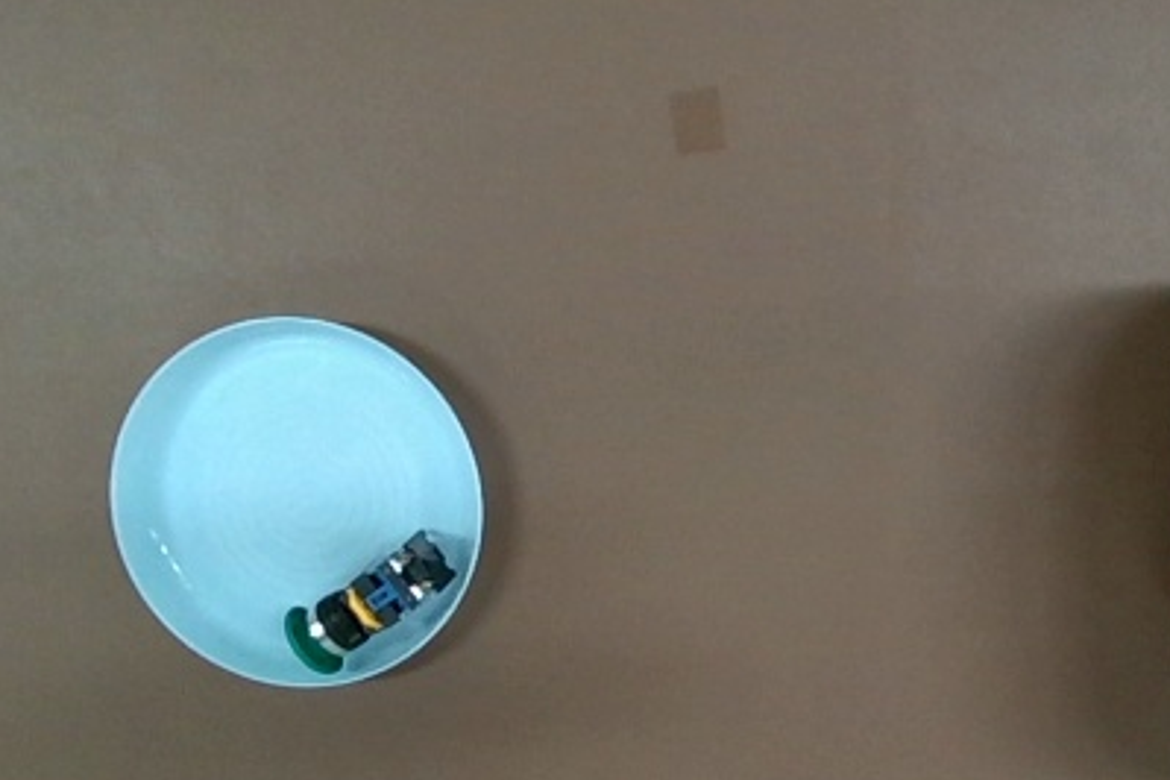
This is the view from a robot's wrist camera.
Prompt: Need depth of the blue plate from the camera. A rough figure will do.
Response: I'd say 57 cm.

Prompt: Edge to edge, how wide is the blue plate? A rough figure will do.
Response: 19 cm wide.

